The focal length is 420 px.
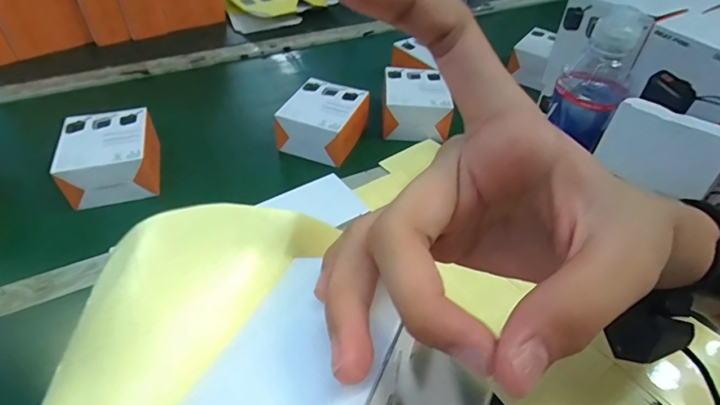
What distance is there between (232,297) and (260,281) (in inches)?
0.49

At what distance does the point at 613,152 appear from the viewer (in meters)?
0.480

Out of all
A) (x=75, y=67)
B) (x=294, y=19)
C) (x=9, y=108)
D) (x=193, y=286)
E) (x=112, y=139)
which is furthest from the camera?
(x=294, y=19)

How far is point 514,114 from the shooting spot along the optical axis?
0.129 meters

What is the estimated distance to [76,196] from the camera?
1.658ft

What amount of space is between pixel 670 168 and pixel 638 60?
0.117 m

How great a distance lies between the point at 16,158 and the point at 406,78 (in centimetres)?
67.2

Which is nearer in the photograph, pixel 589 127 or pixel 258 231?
pixel 258 231

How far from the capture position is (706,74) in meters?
0.378

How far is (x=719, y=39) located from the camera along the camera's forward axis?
461 mm

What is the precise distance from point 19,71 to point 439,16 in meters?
0.932

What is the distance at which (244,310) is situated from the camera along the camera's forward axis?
155 millimetres

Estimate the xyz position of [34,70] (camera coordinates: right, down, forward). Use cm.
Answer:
(-60.6, -24.6, 77.7)

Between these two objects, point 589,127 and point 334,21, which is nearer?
point 589,127

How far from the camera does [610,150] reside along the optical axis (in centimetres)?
48.3

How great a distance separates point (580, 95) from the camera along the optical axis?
16.84 inches

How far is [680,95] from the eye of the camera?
41.9 centimetres

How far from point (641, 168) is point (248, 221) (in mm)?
467

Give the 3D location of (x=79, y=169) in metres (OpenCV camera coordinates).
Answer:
(-0.324, -0.038, 0.481)

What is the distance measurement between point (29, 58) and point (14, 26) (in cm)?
5.5

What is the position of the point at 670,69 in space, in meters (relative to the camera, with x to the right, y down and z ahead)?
(0.300, -0.129, 0.404)

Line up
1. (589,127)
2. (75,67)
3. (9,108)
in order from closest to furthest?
(589,127)
(9,108)
(75,67)
